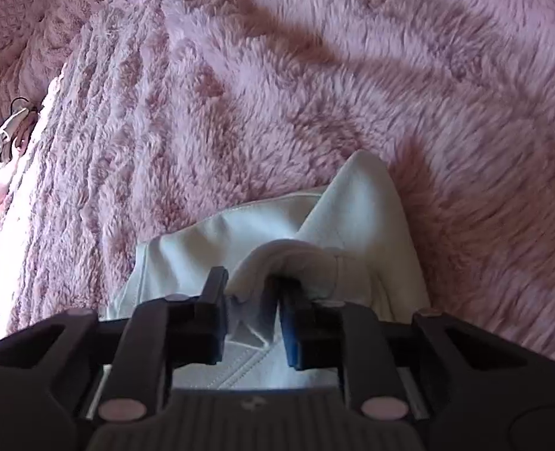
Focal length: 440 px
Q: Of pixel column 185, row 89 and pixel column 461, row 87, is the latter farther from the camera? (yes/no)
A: No
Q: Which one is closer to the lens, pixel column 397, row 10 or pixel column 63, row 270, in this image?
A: Pixel column 397, row 10
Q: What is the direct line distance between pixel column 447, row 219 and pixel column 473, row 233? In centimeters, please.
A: 1.2 cm
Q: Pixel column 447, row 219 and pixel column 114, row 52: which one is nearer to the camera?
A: Pixel column 447, row 219
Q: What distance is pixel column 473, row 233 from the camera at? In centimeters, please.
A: 14.1 cm
